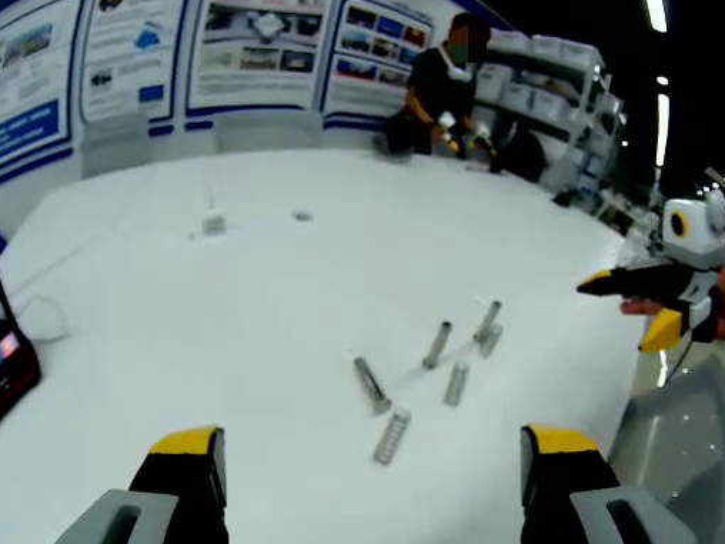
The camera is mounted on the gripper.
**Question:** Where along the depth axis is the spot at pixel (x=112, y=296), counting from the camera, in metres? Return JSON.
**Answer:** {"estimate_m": 0.291}

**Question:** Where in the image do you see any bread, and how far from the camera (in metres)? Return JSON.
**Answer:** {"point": null, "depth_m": null}

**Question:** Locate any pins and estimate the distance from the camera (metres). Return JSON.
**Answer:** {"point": [435, 346], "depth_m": 0.285}

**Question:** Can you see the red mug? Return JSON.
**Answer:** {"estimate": false}

